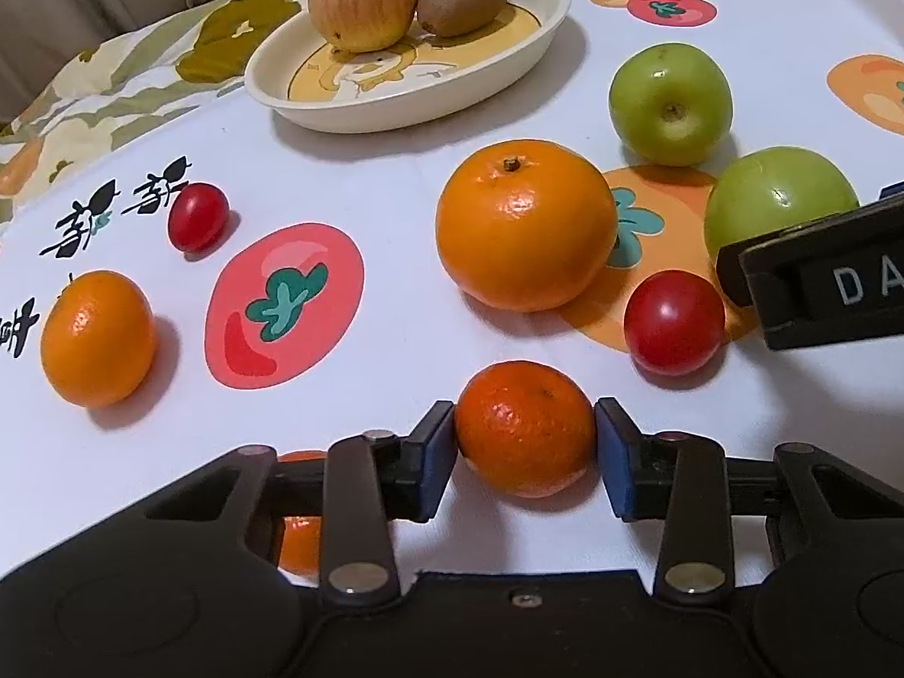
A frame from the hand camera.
To be horizontally centred in the photo, the cherry tomato @ <673, 321> would need to move left.
Considering only the image's vertical axis, the way the cherry tomato @ <673, 321> lies from the small mandarin @ <524, 424> is up.
To place the cherry tomato @ <673, 321> at the small mandarin @ <524, 424>, the robot would have to move it horizontally to the left in the image.
